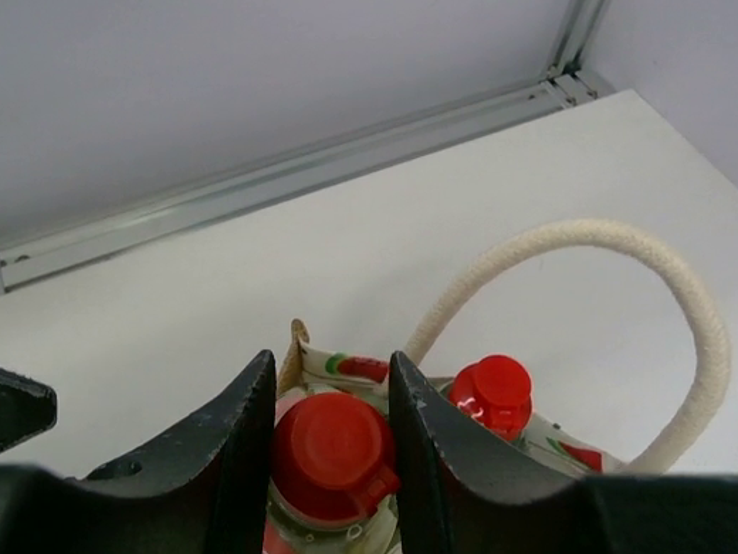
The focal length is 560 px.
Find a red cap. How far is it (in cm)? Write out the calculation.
Location: (491, 388)
Endpoints: (465, 369), (530, 412)
Size in the image = sqrt((530 - 465)**2 + (412 - 369)**2) = 78 px
True size ~ 2.7 cm
Depth = focal length * true size / size in the image = 560 * 2.7 / 78 = 19.4 cm
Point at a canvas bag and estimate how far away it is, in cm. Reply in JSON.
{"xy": [690, 291], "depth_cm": 17.1}
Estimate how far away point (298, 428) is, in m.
0.09
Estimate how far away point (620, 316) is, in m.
0.44
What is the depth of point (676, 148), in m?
0.54
